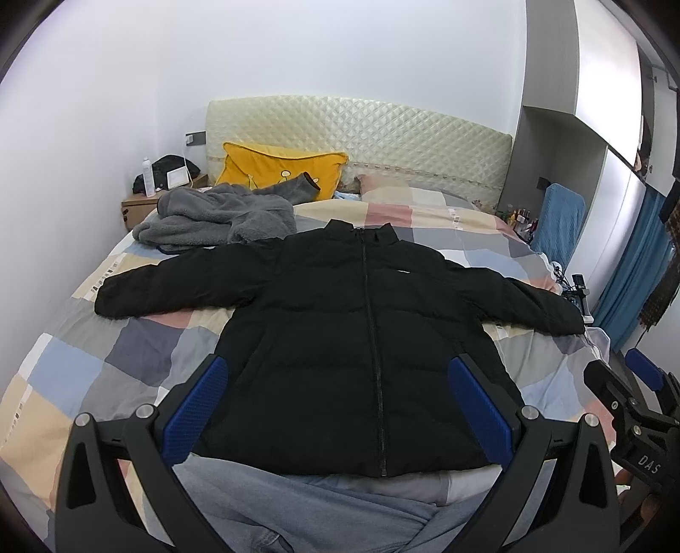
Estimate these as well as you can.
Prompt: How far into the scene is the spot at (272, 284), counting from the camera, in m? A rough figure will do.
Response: 0.58

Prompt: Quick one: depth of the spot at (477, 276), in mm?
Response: 640

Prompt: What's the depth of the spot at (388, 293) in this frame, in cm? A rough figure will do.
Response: 56

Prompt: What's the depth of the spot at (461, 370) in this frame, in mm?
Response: 97

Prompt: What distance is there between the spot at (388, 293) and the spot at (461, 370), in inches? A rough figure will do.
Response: 19

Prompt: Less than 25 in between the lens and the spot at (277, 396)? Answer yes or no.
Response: Yes

